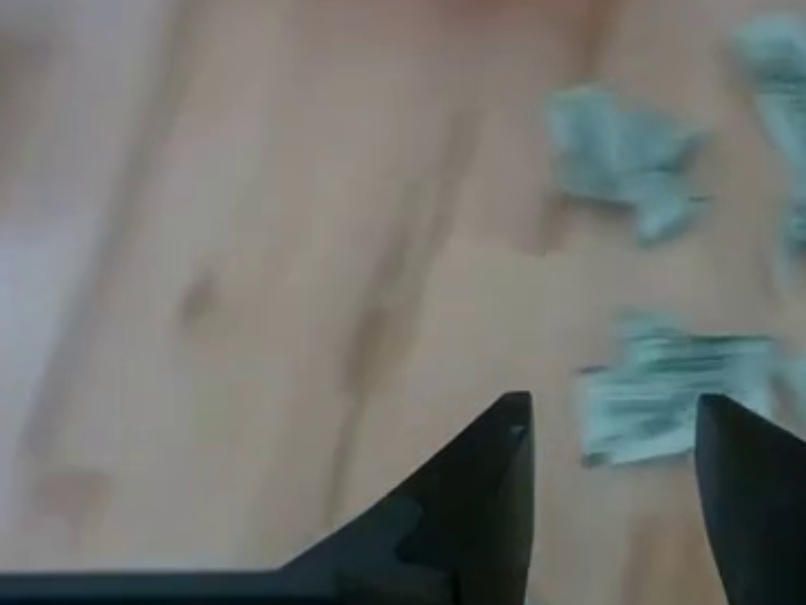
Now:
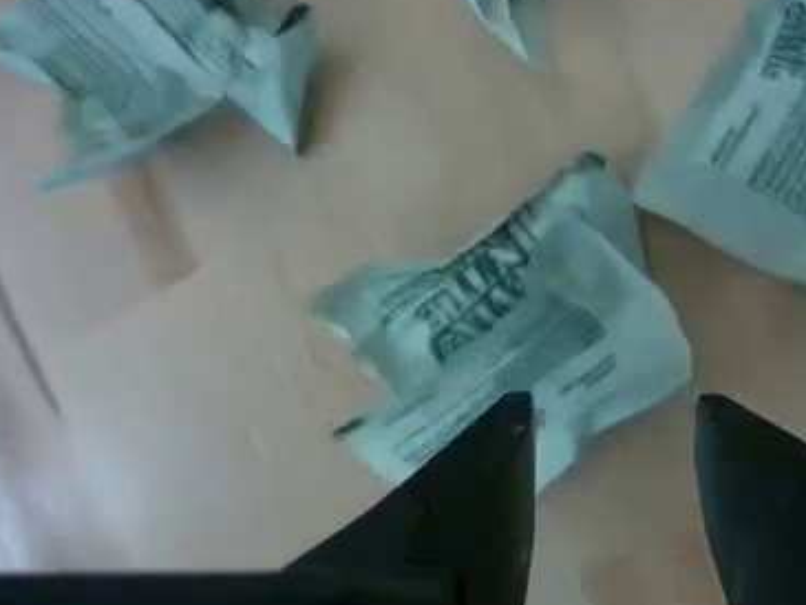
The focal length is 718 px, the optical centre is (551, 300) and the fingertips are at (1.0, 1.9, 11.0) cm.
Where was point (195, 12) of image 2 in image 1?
[654, 166]
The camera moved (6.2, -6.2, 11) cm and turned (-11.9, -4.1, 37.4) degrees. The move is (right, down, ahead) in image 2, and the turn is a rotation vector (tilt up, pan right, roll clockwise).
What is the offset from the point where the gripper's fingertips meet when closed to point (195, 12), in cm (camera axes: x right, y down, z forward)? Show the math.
In image 1: (654, 166)
Lens distortion: small
With the camera's turn undone = (654, 166) rotated by (11.9, 4.1, -37.4) degrees = (552, -44)
Parallax in x = 552 - 195 = 357 px
Pixels from centre = 552 - 551 = 1 px
Depth = (focal length * move right - pixels from centre * move ahead) / parallax = (718 * 6.2 - 1 * 11) / 357 = (4451.6 - 11) / 357 = 4440.6 / 357 = 12.4 cm
Right of the camera = (x - centre x) * depth / focal length = (195 - 551) * 12.4 / 718 = -6.1 cm
Down from the camera = (y - centre y) * depth / focal length = (12 - 300) * 12.4 / 718 = -5.0 cm
From the fingertips = (right, down, depth) - fingertips = (-6.1, -5.0, 12.4) - (1.0, 1.9, 11.0) = (-7.1, -6.9, 1.4) cm
Between the fingers? no
